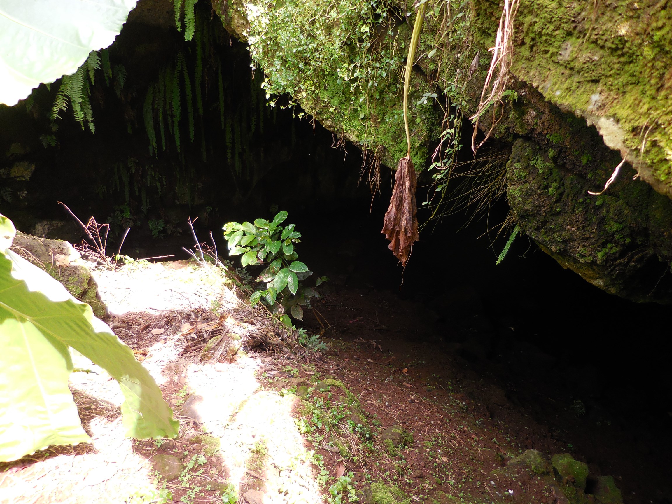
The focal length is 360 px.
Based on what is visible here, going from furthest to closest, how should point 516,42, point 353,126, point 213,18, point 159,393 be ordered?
point 213,18, point 353,126, point 516,42, point 159,393

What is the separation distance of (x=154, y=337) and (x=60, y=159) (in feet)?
14.6

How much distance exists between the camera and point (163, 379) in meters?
2.88

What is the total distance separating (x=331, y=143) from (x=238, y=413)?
6416 millimetres

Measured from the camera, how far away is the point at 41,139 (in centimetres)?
538

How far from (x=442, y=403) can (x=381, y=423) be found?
39.5 inches

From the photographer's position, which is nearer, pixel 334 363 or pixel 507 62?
pixel 507 62

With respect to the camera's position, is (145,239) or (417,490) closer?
(417,490)

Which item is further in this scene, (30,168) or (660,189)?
(30,168)

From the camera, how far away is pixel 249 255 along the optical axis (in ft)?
12.4

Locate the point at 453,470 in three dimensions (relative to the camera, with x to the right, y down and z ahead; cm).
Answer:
(94, 175, 291)

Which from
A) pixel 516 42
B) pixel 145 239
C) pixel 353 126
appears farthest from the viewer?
pixel 145 239

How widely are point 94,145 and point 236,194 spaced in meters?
2.54

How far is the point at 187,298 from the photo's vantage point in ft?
12.7

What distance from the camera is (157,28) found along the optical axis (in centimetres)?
493

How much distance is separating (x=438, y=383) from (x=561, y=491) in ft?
4.94

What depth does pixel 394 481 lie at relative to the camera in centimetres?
259

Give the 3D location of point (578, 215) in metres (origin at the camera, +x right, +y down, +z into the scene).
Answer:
(1.62, -0.24, 2.43)

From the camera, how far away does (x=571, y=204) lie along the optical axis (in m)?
2.44

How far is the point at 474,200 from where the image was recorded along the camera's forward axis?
134 inches

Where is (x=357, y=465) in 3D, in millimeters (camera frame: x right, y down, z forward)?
(150, 1513, 2580)

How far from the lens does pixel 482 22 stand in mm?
1794

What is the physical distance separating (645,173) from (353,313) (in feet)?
16.4
